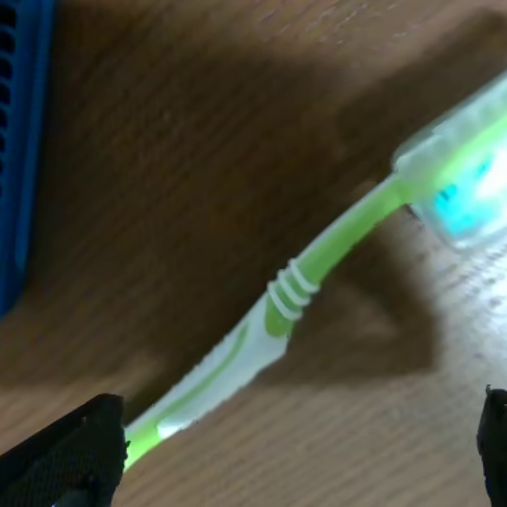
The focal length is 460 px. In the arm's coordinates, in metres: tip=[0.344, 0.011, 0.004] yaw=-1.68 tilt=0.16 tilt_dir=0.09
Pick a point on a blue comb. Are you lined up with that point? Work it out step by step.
Blue comb: pixel (4, 148)
Where the gripper would land: (288, 377)
Gap right in the picture ≈ -0.054 m
Gap up in the picture ≈ 0.053 m
Picture right, in the arm's axes = (cos(yaw), sin(yaw)) = (cos(-1.68), sin(-1.68)) = (-0.109, -0.994)
Picture up, in the arm's axes = (-sin(yaw), cos(yaw)) = (0.994, -0.109)
Move = gap right × picture right + gap up × picture up = -0.054 × (-0.109, -0.994) + 0.053 × (0.994, -0.109) = (0.059, 0.048) m
New position = tip + move = (0.344, 0.011) + (0.059, 0.048) = (0.403, 0.059) m
Length of the move = √(0.059² + 0.048²) = 0.076 m
Lined up (within 0.02 m)? 0.076 ≥ 0.02, so no
